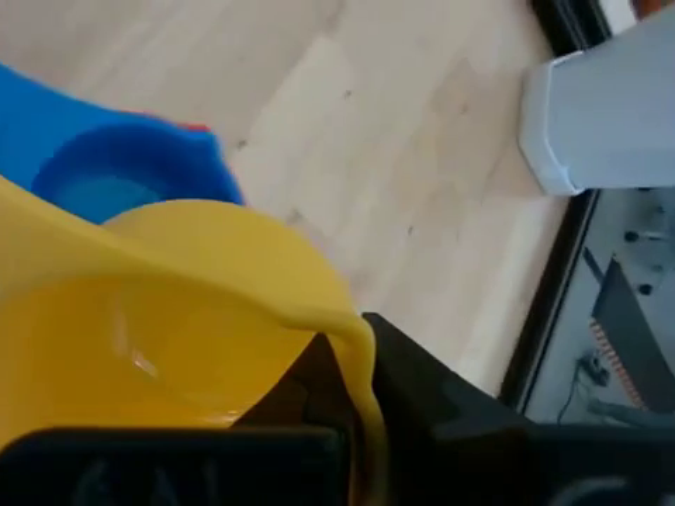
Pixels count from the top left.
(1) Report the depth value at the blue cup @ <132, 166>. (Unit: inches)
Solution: 7.7 in.
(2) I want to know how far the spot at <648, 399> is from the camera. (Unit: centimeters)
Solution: 301.2 cm.
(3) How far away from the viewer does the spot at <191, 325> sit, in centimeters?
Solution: 12.7 cm.
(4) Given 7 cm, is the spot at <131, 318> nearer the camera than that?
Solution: No.
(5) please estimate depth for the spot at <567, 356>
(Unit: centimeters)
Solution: 236.2 cm.
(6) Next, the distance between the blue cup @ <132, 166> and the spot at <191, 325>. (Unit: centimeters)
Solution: 10.2 cm.
